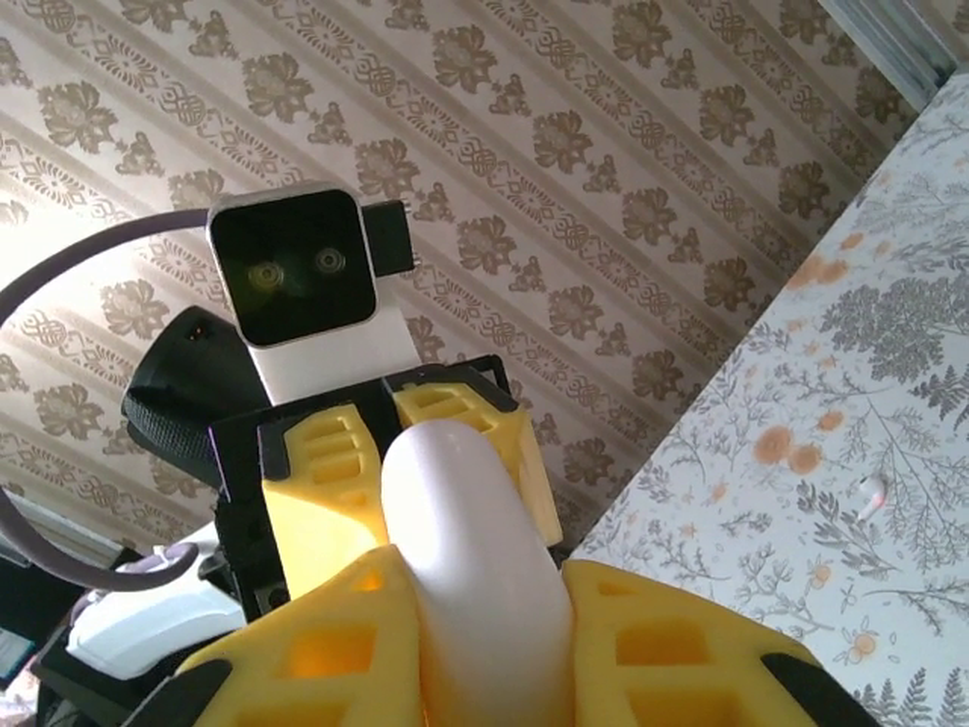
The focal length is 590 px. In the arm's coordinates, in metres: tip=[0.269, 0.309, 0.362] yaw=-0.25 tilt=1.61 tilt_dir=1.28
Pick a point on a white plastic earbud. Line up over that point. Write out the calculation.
White plastic earbud: at (872, 485)
Going straight down, the gripper lands at: (496, 588)
Error right in the image ≈ 0.039 m
Error up in the image ≈ 0.293 m
Image right, in the arm's axes = (cos(yaw), sin(yaw)) = (cos(-0.25), sin(-0.25)) = (0.969, -0.247)
Image up, in the arm's axes = (-sin(yaw), cos(yaw)) = (0.247, 0.969)
Move = error right × image right + error up × image up = 0.039 × (0.969, -0.247) + 0.293 × (0.247, 0.969) = (0.110, 0.274) m
Target = tip + move = (0.269, 0.309) + (0.110, 0.274) = (0.379, 0.583) m
Length of the move = √(0.110² + 0.274²) = 0.295 m
Lined up before the move (within 0.02 m)? 0.295 ≥ 0.02, so no
